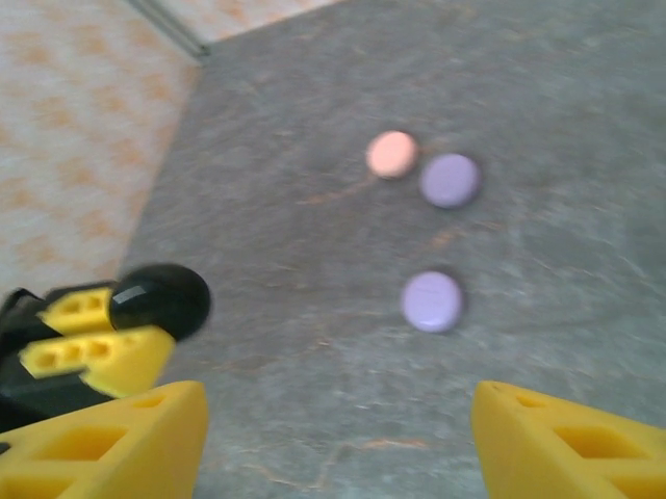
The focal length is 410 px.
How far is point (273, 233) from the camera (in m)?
0.486
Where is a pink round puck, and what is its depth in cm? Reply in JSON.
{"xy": [391, 153], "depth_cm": 40.2}
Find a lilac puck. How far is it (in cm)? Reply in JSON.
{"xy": [431, 296], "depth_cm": 32.6}
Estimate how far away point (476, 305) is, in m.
0.324
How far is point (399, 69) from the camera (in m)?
0.462
